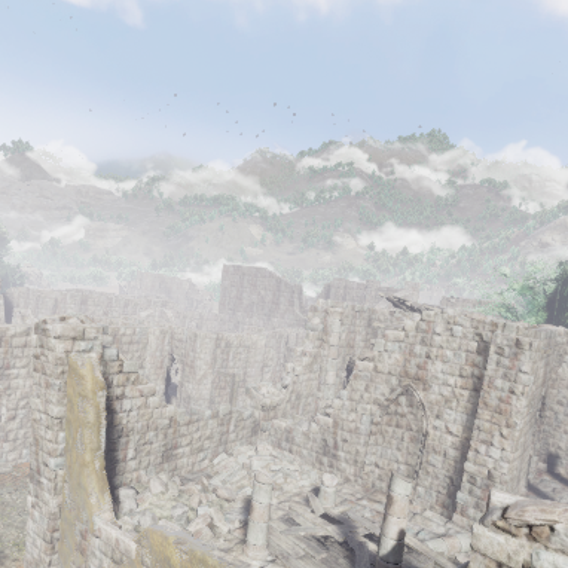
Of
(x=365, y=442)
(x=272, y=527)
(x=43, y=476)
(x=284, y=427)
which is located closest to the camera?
(x=43, y=476)

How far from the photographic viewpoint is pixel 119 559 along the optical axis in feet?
35.8

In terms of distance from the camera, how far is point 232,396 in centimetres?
2219

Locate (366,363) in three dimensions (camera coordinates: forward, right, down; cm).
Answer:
(1818, 315, 318)

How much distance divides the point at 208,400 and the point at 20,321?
16.4 meters

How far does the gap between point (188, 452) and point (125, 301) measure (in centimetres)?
3722

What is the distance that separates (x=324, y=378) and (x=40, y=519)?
47.8 ft

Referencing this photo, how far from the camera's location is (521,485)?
1941cm

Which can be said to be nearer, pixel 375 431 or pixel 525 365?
pixel 525 365

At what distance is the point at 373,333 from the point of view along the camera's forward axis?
28.5 m

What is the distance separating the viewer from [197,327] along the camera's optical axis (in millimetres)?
53650

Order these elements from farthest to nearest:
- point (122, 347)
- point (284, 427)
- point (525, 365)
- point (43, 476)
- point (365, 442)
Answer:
point (122, 347), point (284, 427), point (365, 442), point (525, 365), point (43, 476)

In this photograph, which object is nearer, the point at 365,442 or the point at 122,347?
the point at 365,442

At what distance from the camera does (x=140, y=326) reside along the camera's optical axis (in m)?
26.8

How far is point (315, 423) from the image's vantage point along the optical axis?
1920cm

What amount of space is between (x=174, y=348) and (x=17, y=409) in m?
11.9

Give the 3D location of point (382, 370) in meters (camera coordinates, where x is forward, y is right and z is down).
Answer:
(17.83, 3.71, 3.40)

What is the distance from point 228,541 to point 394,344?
9060 mm

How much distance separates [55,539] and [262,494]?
237 inches

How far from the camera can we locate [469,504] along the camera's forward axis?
15.1 meters

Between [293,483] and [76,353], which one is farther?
[293,483]

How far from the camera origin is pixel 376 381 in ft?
58.8

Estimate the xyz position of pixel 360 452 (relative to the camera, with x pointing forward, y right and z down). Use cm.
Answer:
(1790, 294, 662)
